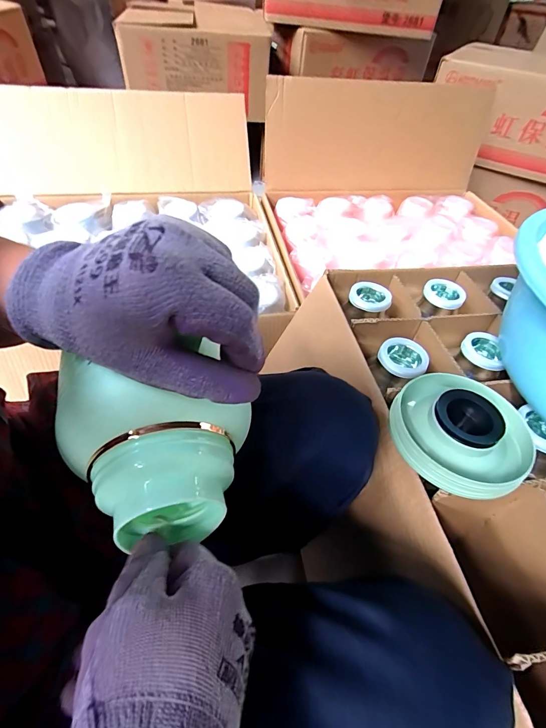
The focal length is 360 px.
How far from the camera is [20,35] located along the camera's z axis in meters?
1.199

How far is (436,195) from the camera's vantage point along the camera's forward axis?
3.806 ft

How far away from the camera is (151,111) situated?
3.083 ft

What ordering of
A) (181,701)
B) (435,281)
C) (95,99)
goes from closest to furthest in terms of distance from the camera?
(181,701) → (435,281) → (95,99)

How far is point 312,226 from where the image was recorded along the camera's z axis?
933 millimetres

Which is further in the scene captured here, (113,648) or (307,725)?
(307,725)

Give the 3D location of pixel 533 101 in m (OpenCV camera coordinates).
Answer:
(0.826, -0.834, 1.136)

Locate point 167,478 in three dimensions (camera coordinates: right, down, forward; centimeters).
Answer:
(-5.7, 6.1, 19.2)

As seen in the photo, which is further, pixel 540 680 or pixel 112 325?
pixel 540 680

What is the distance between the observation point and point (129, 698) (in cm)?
12.5

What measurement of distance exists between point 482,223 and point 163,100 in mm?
959

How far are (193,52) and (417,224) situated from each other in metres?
0.975

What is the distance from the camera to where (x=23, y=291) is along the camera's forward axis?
18.1 cm

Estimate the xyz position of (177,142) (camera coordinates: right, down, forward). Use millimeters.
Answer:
(-263, -610, 985)

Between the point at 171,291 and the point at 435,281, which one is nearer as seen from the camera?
the point at 171,291

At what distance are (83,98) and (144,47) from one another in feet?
1.539

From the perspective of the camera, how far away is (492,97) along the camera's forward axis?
1.156 meters

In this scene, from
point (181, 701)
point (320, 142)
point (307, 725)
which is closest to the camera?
point (181, 701)

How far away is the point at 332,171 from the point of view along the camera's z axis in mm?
1230

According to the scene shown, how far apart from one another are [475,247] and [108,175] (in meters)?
1.036

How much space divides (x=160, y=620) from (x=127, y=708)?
0.027 meters

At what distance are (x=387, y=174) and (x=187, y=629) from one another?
138.9 cm

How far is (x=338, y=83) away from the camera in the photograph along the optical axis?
951 millimetres
